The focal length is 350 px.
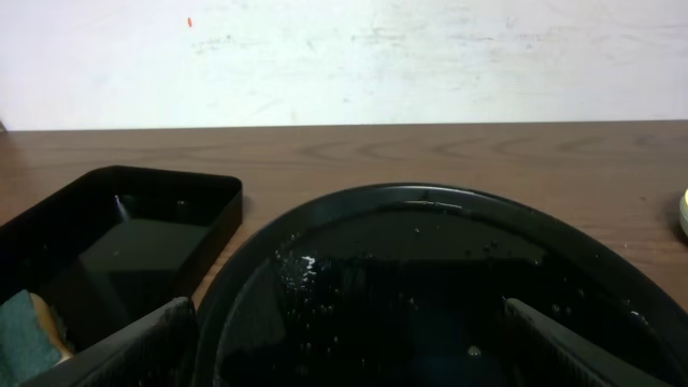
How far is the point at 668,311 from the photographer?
10.12 inches

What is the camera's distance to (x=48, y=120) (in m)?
0.60

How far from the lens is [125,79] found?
56.0 cm

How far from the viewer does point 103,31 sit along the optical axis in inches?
20.60

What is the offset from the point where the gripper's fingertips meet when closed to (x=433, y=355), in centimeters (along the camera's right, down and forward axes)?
(6.4, 8.3, 15.6)

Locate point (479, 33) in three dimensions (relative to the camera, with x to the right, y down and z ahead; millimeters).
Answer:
(206, -247, 534)

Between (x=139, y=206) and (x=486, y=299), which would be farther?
(x=139, y=206)

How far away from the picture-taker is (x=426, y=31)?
1.736ft

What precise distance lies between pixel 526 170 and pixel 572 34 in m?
0.25

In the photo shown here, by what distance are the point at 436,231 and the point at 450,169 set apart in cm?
14.2

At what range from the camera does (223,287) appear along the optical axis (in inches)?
11.42

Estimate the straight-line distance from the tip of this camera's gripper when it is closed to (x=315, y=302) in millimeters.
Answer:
205

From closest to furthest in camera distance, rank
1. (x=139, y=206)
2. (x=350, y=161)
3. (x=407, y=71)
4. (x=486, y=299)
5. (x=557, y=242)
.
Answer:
(x=486, y=299) → (x=557, y=242) → (x=139, y=206) → (x=350, y=161) → (x=407, y=71)

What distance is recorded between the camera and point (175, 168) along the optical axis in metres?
0.48

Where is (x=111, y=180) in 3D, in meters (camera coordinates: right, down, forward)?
(-0.272, -0.016, 0.400)

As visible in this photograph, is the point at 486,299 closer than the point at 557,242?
Yes

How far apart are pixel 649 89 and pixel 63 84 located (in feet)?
3.22

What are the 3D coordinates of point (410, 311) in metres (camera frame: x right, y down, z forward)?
(0.052, 0.095, 0.283)

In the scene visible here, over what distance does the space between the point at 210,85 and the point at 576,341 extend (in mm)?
601

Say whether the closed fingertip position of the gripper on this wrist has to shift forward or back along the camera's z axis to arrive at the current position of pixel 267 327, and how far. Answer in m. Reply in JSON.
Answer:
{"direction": "forward", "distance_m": 0.176}

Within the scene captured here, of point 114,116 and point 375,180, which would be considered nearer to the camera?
point 375,180

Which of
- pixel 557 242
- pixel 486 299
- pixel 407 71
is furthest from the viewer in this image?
pixel 407 71

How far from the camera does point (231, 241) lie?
36.1 centimetres

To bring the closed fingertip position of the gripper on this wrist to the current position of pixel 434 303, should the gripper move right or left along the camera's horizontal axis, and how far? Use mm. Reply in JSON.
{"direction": "right", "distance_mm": 74}

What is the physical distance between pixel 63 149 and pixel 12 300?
373mm

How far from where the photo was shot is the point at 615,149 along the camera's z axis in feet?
1.70

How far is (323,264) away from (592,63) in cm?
56.2
